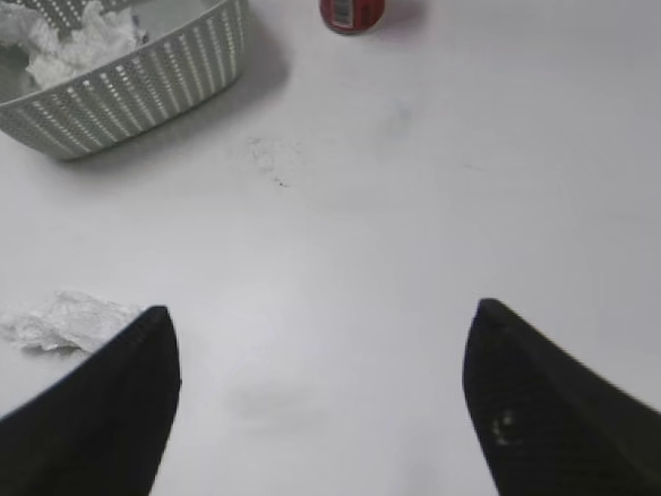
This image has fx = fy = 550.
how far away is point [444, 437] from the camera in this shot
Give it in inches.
Approximately 13.1 inches.

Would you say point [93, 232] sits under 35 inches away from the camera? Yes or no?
yes

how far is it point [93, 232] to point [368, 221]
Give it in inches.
Estimated: 7.8 inches.

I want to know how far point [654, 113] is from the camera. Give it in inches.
The camera is 16.0 inches from point [654, 113].

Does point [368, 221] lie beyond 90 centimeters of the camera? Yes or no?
no

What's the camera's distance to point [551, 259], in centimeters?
It's about 36.9 centimeters away.

